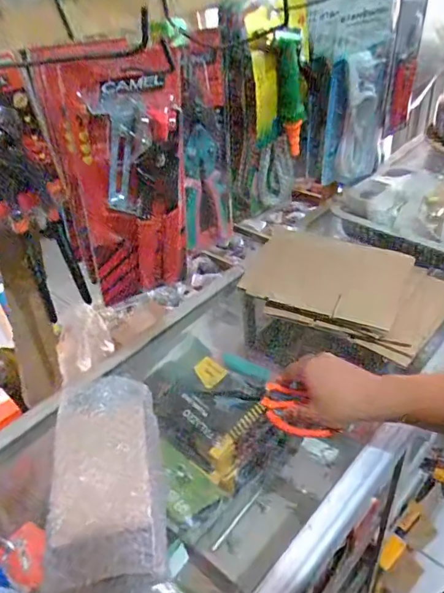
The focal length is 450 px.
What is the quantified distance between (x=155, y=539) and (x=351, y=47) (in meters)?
0.62

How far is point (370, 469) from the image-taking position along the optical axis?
1.567 feet

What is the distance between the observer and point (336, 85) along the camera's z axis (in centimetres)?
62.2

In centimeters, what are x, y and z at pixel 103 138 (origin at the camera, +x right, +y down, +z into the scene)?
(-10.0, -13.4, 38.5)

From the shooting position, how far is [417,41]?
0.73 m

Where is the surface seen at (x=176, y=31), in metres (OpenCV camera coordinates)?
(-0.052, -0.306, 0.524)

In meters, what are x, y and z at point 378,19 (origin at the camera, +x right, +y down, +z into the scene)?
(0.207, -0.366, 0.602)

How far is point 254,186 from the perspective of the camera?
2.362 feet

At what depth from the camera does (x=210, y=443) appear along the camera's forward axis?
0.67 meters

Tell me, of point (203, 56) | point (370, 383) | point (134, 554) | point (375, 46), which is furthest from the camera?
point (375, 46)

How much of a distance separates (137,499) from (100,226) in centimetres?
25.3

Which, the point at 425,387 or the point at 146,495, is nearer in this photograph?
the point at 146,495

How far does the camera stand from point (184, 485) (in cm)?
64.8

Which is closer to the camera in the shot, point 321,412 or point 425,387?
point 425,387

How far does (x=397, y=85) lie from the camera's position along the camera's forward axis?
34.51 inches

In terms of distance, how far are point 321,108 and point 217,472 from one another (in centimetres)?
54.9

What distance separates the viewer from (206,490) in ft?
2.13

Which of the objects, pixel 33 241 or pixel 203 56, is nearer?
pixel 33 241

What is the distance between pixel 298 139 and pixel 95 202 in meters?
0.35

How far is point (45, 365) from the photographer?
686 millimetres

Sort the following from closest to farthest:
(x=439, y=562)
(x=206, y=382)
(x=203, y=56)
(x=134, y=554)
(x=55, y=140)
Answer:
(x=134, y=554), (x=55, y=140), (x=203, y=56), (x=206, y=382), (x=439, y=562)

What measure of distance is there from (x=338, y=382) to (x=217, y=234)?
31.4 centimetres

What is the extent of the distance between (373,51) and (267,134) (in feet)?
0.57
